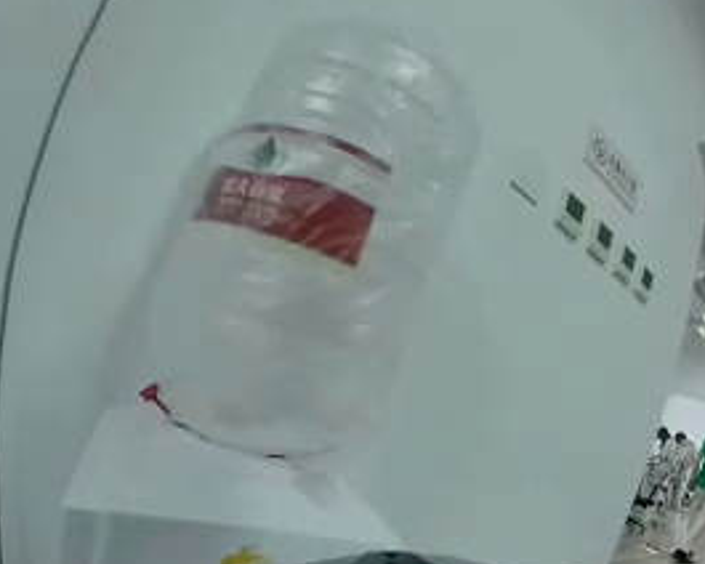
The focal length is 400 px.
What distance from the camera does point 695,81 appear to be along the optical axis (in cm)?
123.4

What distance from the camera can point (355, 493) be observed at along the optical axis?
403 mm

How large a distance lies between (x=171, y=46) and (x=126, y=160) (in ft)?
0.544

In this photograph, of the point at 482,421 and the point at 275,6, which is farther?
the point at 482,421

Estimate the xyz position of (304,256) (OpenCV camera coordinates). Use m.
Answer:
(-0.038, -0.020, 0.321)

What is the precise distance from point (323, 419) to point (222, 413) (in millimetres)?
87

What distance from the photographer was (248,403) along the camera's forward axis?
0.315 m

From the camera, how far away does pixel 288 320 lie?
1.032 feet

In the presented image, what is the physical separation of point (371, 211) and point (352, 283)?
0.063 metres

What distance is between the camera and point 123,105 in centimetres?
46.4

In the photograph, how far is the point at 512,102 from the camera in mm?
758

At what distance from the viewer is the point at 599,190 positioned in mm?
882

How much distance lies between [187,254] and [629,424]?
1.186 meters

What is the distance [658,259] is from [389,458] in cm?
100.6

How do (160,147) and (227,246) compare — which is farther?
(160,147)

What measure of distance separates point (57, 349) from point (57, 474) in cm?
15.7

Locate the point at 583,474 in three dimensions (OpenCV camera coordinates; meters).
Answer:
(0.596, 0.479, 0.849)

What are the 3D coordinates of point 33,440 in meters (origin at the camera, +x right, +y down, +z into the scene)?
(-0.393, 0.173, 0.397)

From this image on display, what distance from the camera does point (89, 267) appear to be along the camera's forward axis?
44.2 cm

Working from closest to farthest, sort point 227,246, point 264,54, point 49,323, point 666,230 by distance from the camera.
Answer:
point 227,246
point 49,323
point 264,54
point 666,230

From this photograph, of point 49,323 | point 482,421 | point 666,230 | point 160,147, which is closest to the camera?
point 49,323

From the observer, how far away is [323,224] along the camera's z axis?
326 mm
